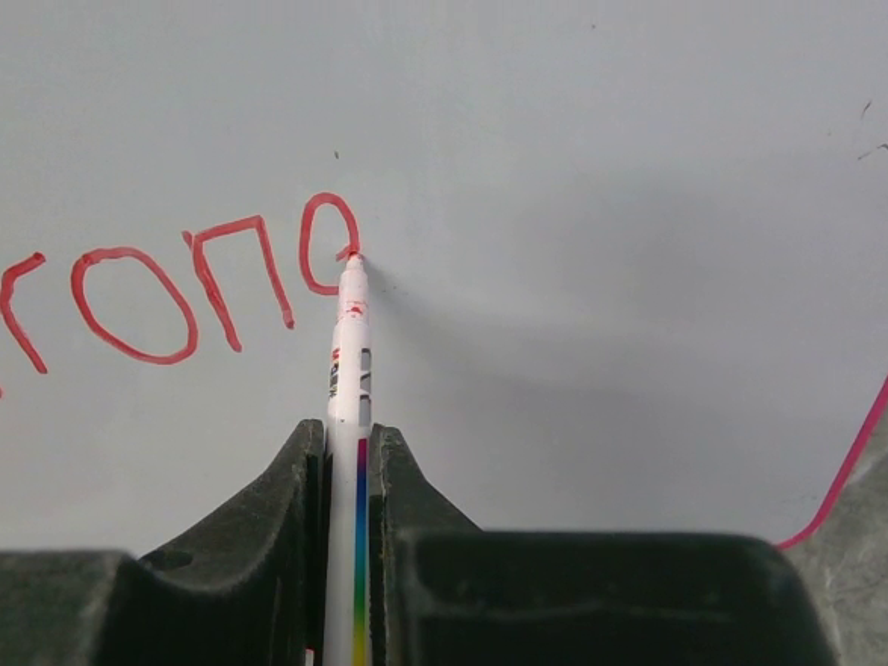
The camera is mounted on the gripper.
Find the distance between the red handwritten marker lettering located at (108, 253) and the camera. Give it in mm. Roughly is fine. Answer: 179
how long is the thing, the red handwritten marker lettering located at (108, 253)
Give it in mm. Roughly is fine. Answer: 41
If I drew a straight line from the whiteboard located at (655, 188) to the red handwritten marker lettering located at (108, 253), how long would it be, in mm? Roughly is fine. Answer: 158
